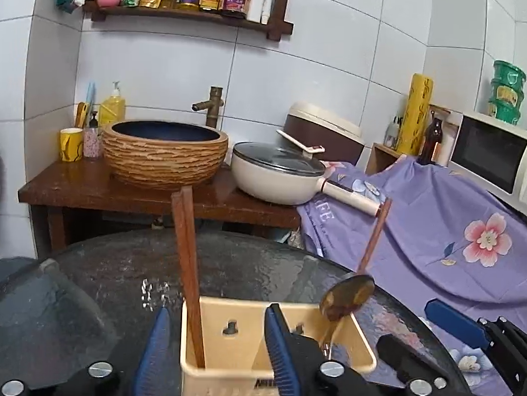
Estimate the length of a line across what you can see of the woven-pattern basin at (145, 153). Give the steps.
Physical span ≈ 33.8 cm
Opposite edges: (104, 152), (224, 157)
Span in pixels = √((224 − 104)² + (157 − 152)²) = 120 px
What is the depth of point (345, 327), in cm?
23.6
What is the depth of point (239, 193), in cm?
89.8
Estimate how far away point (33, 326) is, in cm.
34.8
